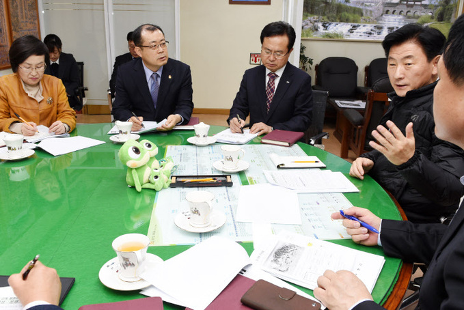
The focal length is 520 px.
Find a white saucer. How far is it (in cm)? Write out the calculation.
Pixel: (115, 278)
Edges: (100, 280), (162, 261)
Size in pixels = sqrt((162 - 100)^2 + (280 - 261)^2) = 65 px
True size: about 13.2 cm
Depth = focal length * true size / size in pixels = 520 * 13.2 / 65 = 105.6 cm
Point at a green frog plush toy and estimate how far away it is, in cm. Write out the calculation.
Pixel: (140, 167)
Edges: (123, 144), (156, 190)
Size in pixels = sqrt((156 - 123)^2 + (190 - 144)^2) = 57 px
True size: about 15.9 cm
Depth = focal length * true size / size in pixels = 520 * 15.9 / 57 = 145.1 cm
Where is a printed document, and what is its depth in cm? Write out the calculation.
Pixel: (314, 260)
Edges: (252, 253), (382, 267)
Size in pixels = sqrt((382 - 252)^2 + (267 - 253)^2) = 131 px
True size: about 28.4 cm
Depth = focal length * true size / size in pixels = 520 * 28.4 / 131 = 112.7 cm
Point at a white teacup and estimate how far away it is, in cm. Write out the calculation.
Pixel: (131, 255)
Edges: (130, 281), (132, 233)
Size in pixels = sqrt((132 - 130)^2 + (281 - 233)^2) = 48 px
True size: about 9.6 cm
Depth = focal length * true size / size in pixels = 520 * 9.6 / 48 = 104.0 cm
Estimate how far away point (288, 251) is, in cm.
114.7
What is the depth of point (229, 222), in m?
1.284
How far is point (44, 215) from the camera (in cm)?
131.8
